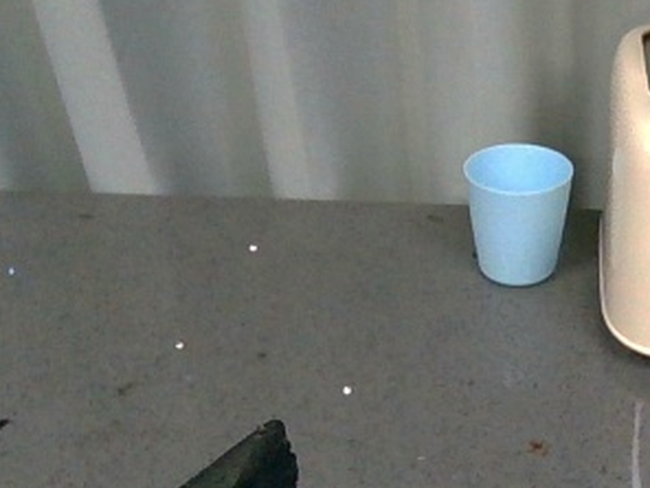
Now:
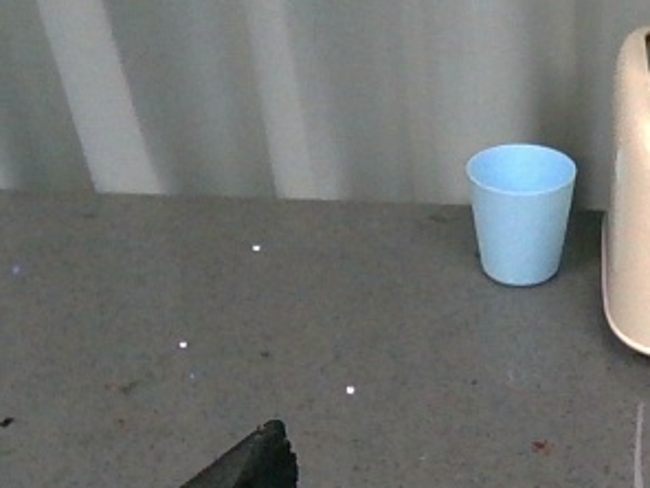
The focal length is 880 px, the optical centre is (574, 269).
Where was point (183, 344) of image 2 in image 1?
[179, 345]
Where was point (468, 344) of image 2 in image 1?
[465, 344]
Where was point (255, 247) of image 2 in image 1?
[252, 247]
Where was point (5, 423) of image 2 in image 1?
[1, 424]
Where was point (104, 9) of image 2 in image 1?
[99, 10]
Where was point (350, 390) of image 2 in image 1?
[346, 390]
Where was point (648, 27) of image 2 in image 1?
[645, 26]
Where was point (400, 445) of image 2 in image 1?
[397, 445]
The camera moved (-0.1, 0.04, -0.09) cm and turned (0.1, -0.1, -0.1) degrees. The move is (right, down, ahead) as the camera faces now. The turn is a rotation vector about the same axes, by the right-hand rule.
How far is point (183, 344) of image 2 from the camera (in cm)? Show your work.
In image 1: (179, 345)
Lens distortion: small
Without the rotation = (179, 345) rotated by (-0.1, 0.1, 0.1) degrees = (181, 346)
Disparity in x = 181 - 183 = -2 px, too small to triangulate
Depth by eye: about 57.4 cm
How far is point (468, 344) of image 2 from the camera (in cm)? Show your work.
In image 1: (465, 344)
Lens distortion: small
Without the rotation = (465, 344) rotated by (-0.1, 0.1, 0.1) degrees = (466, 345)
Disparity in x = 466 - 468 = -2 px, too small to triangulate
Depth by eye: about 58.3 cm
